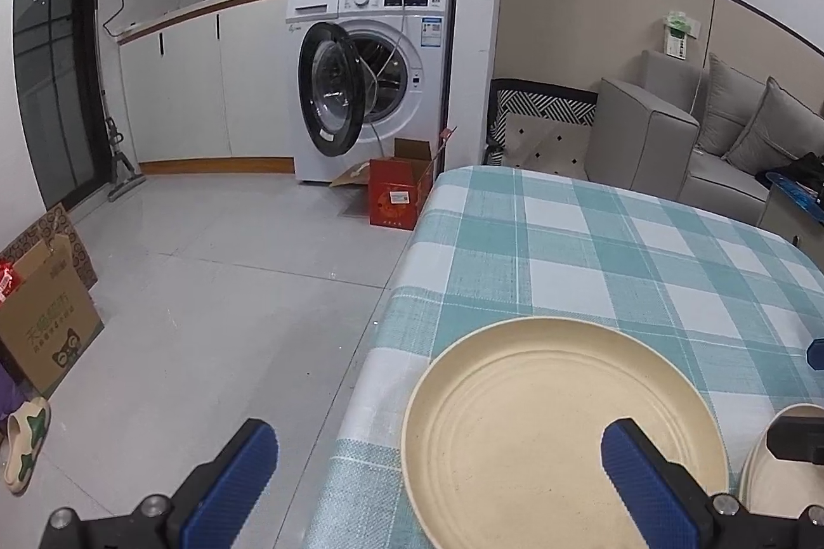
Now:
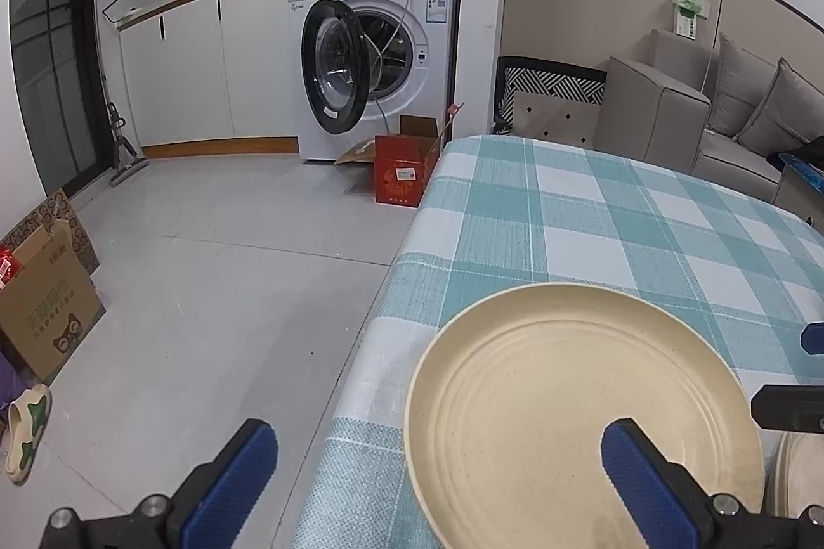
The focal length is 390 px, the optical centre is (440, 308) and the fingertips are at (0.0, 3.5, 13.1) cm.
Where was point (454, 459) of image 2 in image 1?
[444, 476]
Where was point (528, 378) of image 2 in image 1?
[512, 404]
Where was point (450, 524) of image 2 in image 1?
[443, 532]
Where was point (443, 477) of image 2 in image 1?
[436, 490]
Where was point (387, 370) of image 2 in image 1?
[385, 396]
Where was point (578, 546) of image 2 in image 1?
out of view
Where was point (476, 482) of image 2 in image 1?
[465, 495]
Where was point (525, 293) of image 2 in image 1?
[510, 326]
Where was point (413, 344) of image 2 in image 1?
[408, 373]
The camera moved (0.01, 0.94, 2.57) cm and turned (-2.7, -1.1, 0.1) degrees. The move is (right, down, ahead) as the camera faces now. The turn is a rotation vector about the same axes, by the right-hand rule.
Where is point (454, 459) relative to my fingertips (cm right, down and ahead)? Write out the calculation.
In image 1: (444, 476)
Lens distortion: small
Without the rotation = (444, 476) rotated by (2.7, 1.1, -0.1) degrees = (452, 455)
Shift in y = 455 - 459 = -4 px, too small to triangulate
Depth by eye ≈ 17.3 cm
Right of the camera ≈ 0.6 cm
Down from the camera ≈ 7.1 cm
Offset = (right, down, depth) - fingertips = (0.6, 7.1, 17.3) - (0.0, 3.5, 13.1) = (0.6, 3.6, 4.2) cm
Between the fingers? no
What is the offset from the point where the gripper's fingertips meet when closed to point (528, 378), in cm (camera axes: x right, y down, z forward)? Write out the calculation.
In image 1: (512, 404)
Lens distortion: small
Without the rotation = (512, 404) rotated by (2.7, 1.1, -0.1) degrees = (519, 385)
Shift in x = 519 - 528 = -9 px, too small to triangulate
Depth by eye ≈ 21.0 cm
Right of the camera ≈ 4.9 cm
Down from the camera ≈ 3.9 cm
Offset = (right, down, depth) - fingertips = (4.9, 3.9, 21.0) - (0.0, 3.5, 13.1) = (4.9, 0.4, 7.9) cm
Between the fingers? no
